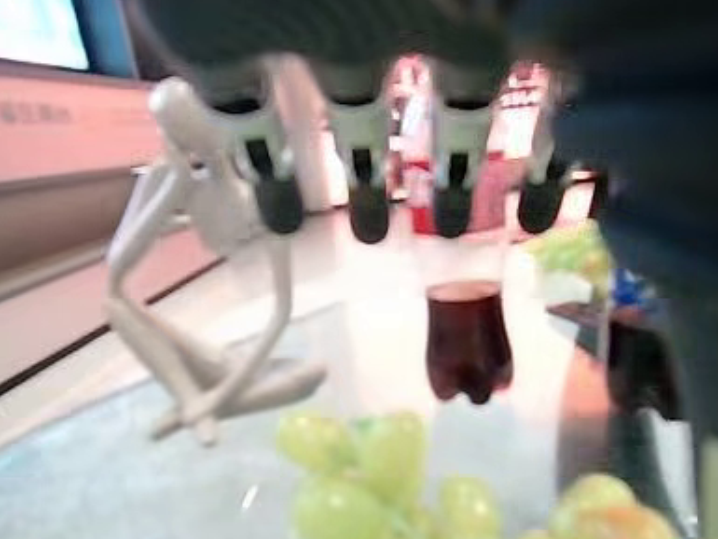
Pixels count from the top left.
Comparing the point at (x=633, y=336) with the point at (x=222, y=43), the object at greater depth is the point at (x=633, y=336).
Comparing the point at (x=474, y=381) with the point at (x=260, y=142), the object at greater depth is the point at (x=474, y=381).
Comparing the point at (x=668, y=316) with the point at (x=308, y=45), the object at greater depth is the point at (x=308, y=45).
